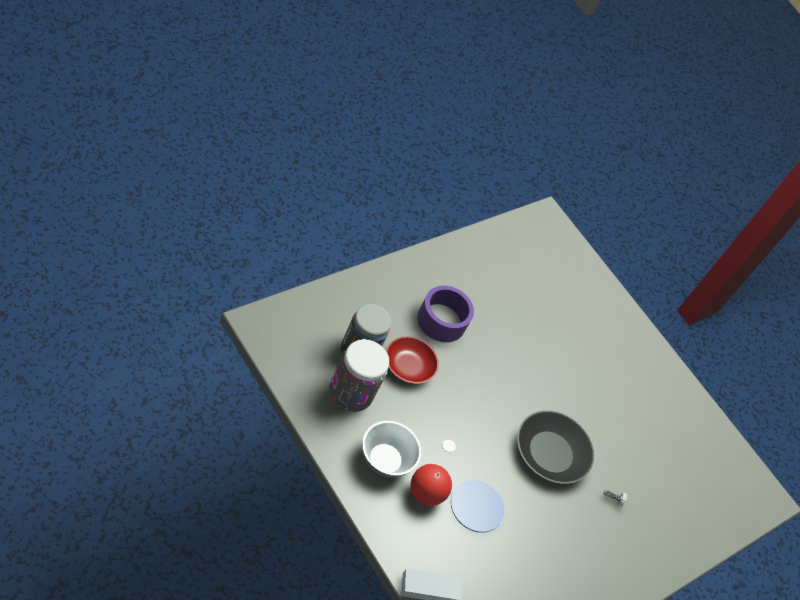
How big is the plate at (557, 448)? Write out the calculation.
Real size ≈ 14.1 cm
Endpoints: (526, 417), (584, 475)
Apparent size = √((584 - 526)² + (475 - 417)²) = 82 px
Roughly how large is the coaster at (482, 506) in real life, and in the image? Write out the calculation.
Real size ≈ 9.1 cm
Endpoints: (451, 506), (503, 506)
Apparent size = 503 - 451 = 52 px
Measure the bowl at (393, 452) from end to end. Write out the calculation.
Real size ≈ 9.8 cm
Endpoints: (369, 428), (411, 469)
Apparent size = √((411 - 369)² + (469 - 428)²) = 59 px
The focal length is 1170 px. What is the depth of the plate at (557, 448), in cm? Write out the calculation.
Distance from the camera = focal length · real size / apparent size = 1170 · 14.1 / 82 = 201.2 cm
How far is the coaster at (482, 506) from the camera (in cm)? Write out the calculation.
Distance from the camera = focal length · real size / apparent size = 1170 · 9.1 / 52 = 204.8 cm
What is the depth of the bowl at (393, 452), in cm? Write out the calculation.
Distance from the camera = focal length · real size / apparent size = 1170 · 9.8 / 59 = 194.3 cm
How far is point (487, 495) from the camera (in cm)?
196.7
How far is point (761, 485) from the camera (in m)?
2.151
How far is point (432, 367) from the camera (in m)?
2.078
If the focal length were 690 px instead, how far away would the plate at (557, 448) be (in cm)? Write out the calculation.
Distance from the camera = focal length · real size / apparent size = 690 · 14.1 / 82 = 118.6 cm
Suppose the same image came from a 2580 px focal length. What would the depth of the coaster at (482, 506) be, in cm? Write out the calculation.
Distance from the camera = focal length · real size / apparent size = 2580 · 9.1 / 52 = 451.5 cm
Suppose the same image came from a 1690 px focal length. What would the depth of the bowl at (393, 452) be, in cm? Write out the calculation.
Distance from the camera = focal length · real size / apparent size = 1690 · 9.8 / 59 = 280.7 cm
